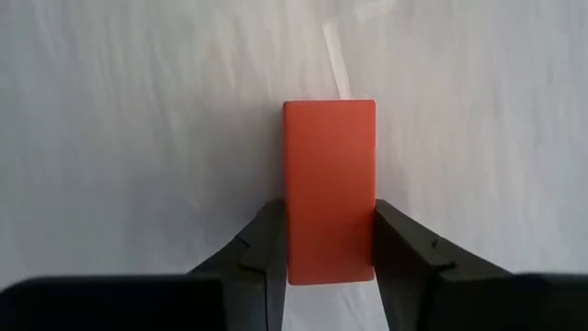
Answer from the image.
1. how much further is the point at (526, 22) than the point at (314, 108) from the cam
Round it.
Approx. 1 inch.
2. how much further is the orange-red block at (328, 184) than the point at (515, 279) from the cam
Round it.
Approx. 2 inches.
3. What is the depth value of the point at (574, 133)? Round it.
Approx. 5 inches.
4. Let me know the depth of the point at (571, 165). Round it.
Approx. 5 inches.
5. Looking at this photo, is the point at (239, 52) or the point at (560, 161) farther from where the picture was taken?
The point at (560, 161).
